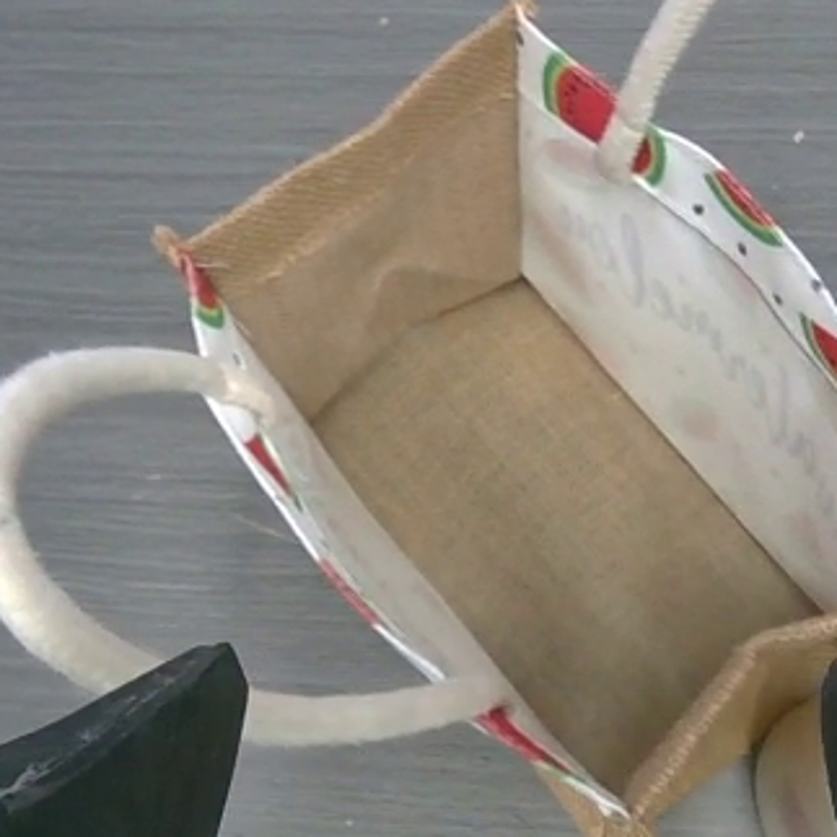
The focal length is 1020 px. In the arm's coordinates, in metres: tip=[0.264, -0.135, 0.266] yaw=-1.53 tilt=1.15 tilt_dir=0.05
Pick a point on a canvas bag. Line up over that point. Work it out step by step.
Canvas bag: pixel (558, 408)
Spot straight below the gripper: (543, 747)
Gap right in the image ≈ 0.003 m
Gap up in the image ≈ 0.152 m
Image right, in the arm's axes = (cos(yaw), sin(yaw)) = (cos(-1.53), sin(-1.53)) = (0.041, -0.999)
Image up, in the arm's axes = (-sin(yaw), cos(yaw)) = (0.999, 0.041)
Move = gap right · image right + gap up · image up = 0.003 · (0.041, -0.999) + 0.152 · (0.999, 0.041) = (0.152, 0.003) m
Target = tip + move = (0.264, -0.135) + (0.152, 0.003) = (0.416, -0.132) m
Distance to move = √(0.152² + 0.003²) = 0.152 m
Lined up to begin with (within 0.02 m)? 0.152 ≥ 0.02, so no
